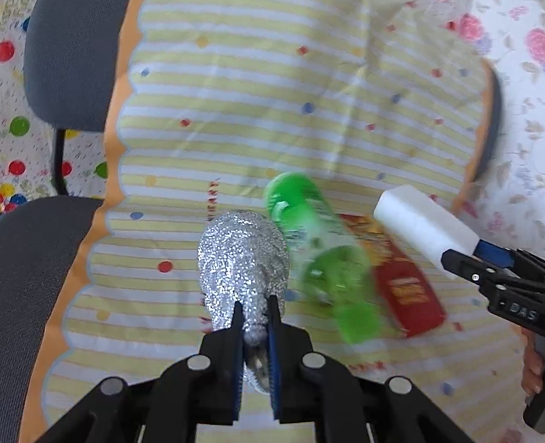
1. i need the depth for the spot at pixel (107, 283)
Use mm. Leave out the unit.
218
2. Camera-to-spot at pixel (139, 26) range, in mm? Leave out the unit.
238
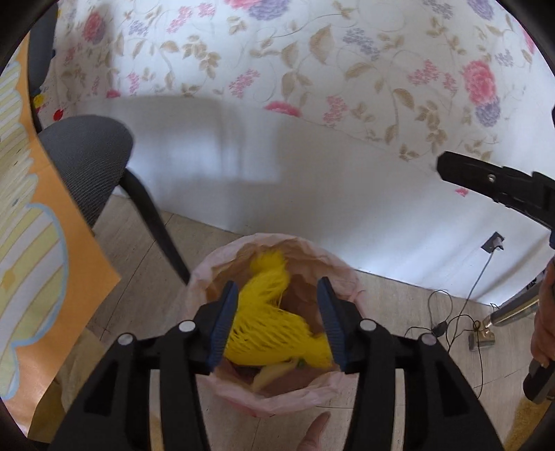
3. i need the depth for the spot at pixel (140, 133)
Use mm. Leave out the unit.
467
4. Camera-to-spot at pixel (105, 278) range, in mm? Leave out the unit.
112
